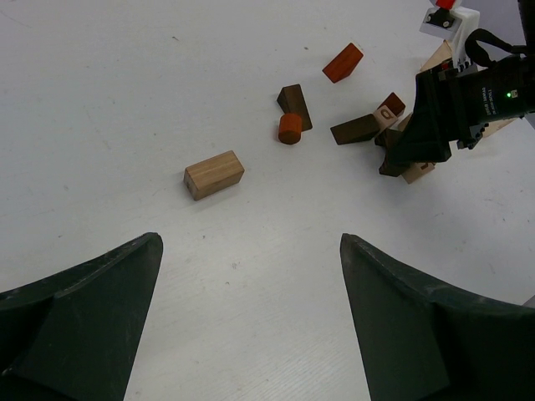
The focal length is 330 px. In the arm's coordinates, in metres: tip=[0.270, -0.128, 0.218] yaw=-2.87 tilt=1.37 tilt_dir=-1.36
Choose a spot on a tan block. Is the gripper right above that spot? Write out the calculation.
Tan block: at (213, 174)
Spot straight below the gripper: (196, 311)
Offset right in the picture ≈ 0.001 m
Offset up in the picture ≈ 0.137 m
Picture right, in the arm's axes = (cos(yaw), sin(yaw)) = (cos(-2.87), sin(-2.87)) = (-0.963, -0.268)
Picture up, in the arm's axes = (-sin(yaw), cos(yaw)) = (0.268, -0.963)
Move = offset right * picture right + offset up * picture up = 0.001 * (-0.963, -0.268) + 0.137 * (0.268, -0.963) = (0.036, -0.132) m
Target = tip + move = (0.270, -0.128) + (0.036, -0.132) = (0.306, -0.260) m
Length of the move = sqrt(0.036^2 + (-0.132)^2) = 0.137 m
Lined up (within 0.02 m)? 0.137 >= 0.02, so no
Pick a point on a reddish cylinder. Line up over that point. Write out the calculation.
Reddish cylinder: at (290, 129)
Spot straight below the gripper: (196, 311)
Offset right in the picture ≈ 0.091 m
Offset up in the picture ≈ 0.220 m
Picture right, in the arm's axes = (cos(yaw), sin(yaw)) = (cos(-2.87), sin(-2.87)) = (-0.963, -0.268)
Picture up, in the arm's axes = (-sin(yaw), cos(yaw)) = (0.268, -0.963)
Move = offset right * picture right + offset up * picture up = 0.091 * (-0.963, -0.268) + 0.220 * (0.268, -0.963) = (-0.029, -0.236) m
Target = tip + move = (0.270, -0.128) + (-0.029, -0.236) = (0.241, -0.364) m
Length of the move = sqrt((-0.029)^2 + (-0.236)^2) = 0.238 m
Lined up before the move (within 0.02 m)? 0.238 >= 0.02, so no
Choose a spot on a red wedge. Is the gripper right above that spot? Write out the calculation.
Red wedge: at (342, 63)
Spot straight below the gripper: (196, 311)
Offset right in the picture ≈ 0.182 m
Offset up in the picture ≈ 0.371 m
Picture right, in the arm's axes = (cos(yaw), sin(yaw)) = (cos(-2.87), sin(-2.87)) = (-0.963, -0.268)
Picture up, in the arm's axes = (-sin(yaw), cos(yaw)) = (0.268, -0.963)
Move = offset right * picture right + offset up * picture up = 0.182 * (-0.963, -0.268) + 0.371 * (0.268, -0.963) = (-0.076, -0.406) m
Target = tip + move = (0.270, -0.128) + (-0.076, -0.406) = (0.194, -0.534) m
Length of the move = sqrt((-0.076)^2 + (-0.406)^2) = 0.413 m
Lined up (within 0.02 m)? 0.413 >= 0.02, so no
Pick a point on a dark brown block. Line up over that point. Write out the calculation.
Dark brown block: at (294, 107)
Spot straight below the gripper: (196, 311)
Offset right in the picture ≈ 0.103 m
Offset up in the picture ≈ 0.268 m
Picture right, in the arm's axes = (cos(yaw), sin(yaw)) = (cos(-2.87), sin(-2.87)) = (-0.963, -0.268)
Picture up, in the arm's axes = (-sin(yaw), cos(yaw)) = (0.268, -0.963)
Move = offset right * picture right + offset up * picture up = 0.103 * (-0.963, -0.268) + 0.268 * (0.268, -0.963) = (-0.027, -0.286) m
Target = tip + move = (0.270, -0.128) + (-0.027, -0.286) = (0.243, -0.414) m
Length of the move = sqrt((-0.027)^2 + (-0.286)^2) = 0.287 m
Lined up before the move (within 0.02 m)? 0.287 >= 0.02, so no
